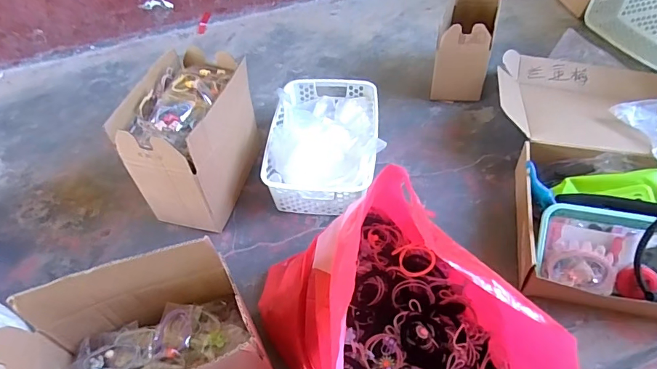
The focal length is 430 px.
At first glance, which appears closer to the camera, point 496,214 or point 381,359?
point 381,359

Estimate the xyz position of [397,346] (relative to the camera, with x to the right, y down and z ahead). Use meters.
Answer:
(0.085, 0.201, 0.527)

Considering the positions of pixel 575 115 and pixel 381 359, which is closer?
pixel 381 359

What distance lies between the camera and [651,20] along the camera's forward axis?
3.586 ft

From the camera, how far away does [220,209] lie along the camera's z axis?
750mm

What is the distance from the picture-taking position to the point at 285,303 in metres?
0.605

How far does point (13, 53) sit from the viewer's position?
114.1 cm

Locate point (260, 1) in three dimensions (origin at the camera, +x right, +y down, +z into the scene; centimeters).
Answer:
(-20.4, -55.0, 128.0)

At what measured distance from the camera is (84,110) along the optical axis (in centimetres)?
102.5

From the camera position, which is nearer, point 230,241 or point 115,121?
point 115,121

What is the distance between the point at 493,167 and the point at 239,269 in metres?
0.522

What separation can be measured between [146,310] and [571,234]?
0.610m

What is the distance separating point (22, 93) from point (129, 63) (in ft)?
0.875

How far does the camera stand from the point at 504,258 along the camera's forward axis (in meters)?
0.700

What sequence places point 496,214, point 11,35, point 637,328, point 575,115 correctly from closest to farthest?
point 637,328 < point 496,214 < point 575,115 < point 11,35

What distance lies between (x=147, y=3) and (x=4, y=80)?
0.421 metres

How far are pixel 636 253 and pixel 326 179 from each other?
1.605ft

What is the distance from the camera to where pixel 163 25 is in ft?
4.019

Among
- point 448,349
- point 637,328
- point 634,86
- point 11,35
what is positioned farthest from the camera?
point 11,35

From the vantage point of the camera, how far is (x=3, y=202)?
0.849 m

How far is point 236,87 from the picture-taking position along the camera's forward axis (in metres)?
0.721

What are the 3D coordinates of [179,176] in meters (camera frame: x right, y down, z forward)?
(-0.227, -0.012, 0.652)

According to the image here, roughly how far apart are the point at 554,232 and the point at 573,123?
293 mm
